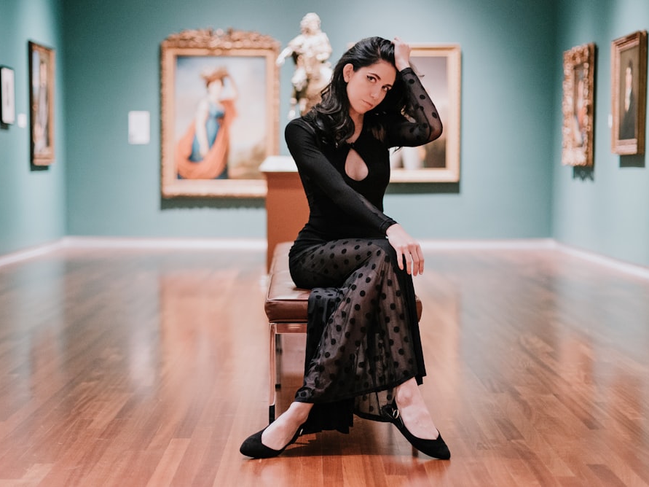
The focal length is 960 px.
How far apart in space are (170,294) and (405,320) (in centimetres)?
516

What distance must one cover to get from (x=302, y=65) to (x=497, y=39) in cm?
359

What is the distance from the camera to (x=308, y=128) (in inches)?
164

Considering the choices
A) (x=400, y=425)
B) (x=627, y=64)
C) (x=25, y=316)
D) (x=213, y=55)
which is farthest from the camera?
(x=213, y=55)

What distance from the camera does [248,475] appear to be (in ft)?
11.8

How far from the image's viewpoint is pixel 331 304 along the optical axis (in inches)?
159

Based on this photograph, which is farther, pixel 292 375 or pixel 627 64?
pixel 627 64

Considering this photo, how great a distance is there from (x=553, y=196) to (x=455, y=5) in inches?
121

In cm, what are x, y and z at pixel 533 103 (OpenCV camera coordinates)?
(301, -202, 1394)

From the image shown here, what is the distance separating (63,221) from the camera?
13.9 meters

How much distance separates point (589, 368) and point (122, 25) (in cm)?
1010

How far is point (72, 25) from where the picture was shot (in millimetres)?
13795

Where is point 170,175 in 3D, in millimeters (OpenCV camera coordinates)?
(-2224, -981, 13869)

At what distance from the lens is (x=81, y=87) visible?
45.5 ft

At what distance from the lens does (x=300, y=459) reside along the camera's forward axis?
3.82 meters

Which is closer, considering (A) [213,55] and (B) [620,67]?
(B) [620,67]

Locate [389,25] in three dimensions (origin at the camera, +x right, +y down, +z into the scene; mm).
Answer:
(926, -3116, 13796)

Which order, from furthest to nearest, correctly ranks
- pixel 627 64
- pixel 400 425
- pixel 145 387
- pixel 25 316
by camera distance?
pixel 627 64
pixel 25 316
pixel 145 387
pixel 400 425

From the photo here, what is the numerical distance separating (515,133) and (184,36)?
4953 mm

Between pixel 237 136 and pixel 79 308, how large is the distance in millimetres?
6346

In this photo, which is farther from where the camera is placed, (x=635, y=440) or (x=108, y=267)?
(x=108, y=267)

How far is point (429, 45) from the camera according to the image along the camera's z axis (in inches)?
541

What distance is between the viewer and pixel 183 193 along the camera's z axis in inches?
546
